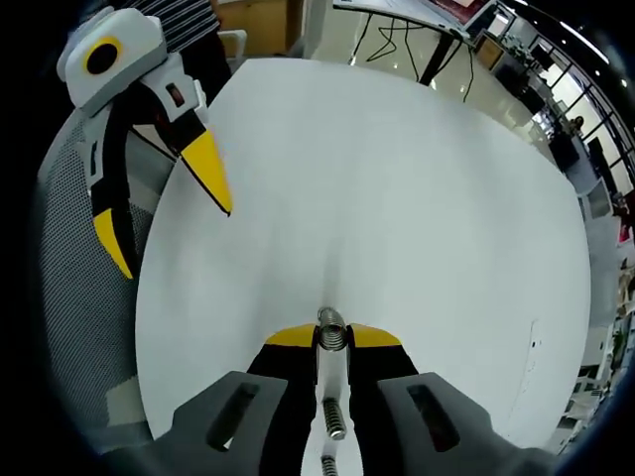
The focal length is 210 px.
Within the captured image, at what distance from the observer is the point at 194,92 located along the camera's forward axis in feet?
0.29

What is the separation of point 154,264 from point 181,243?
4.5 centimetres

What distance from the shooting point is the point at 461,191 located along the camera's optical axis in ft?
0.79

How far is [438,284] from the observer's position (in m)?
0.20

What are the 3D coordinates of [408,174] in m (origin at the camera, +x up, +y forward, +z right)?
(0.075, 0.238, 0.101)

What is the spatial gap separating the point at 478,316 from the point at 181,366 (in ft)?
1.12

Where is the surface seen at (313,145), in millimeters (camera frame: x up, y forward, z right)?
(107, 235, -15)

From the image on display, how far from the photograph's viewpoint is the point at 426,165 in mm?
246

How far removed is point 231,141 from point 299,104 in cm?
10.9

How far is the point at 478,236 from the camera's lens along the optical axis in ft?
0.74

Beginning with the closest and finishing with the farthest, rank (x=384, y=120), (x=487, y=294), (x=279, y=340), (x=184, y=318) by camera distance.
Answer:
(x=279, y=340) < (x=184, y=318) < (x=487, y=294) < (x=384, y=120)

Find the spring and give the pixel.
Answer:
[332, 325]

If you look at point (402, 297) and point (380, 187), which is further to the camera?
point (380, 187)

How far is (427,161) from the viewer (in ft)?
0.82

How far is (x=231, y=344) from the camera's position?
163mm

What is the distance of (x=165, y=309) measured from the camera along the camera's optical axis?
16.2 centimetres

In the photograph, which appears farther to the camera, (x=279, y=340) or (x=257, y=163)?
(x=257, y=163)

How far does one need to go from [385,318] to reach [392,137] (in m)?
0.23
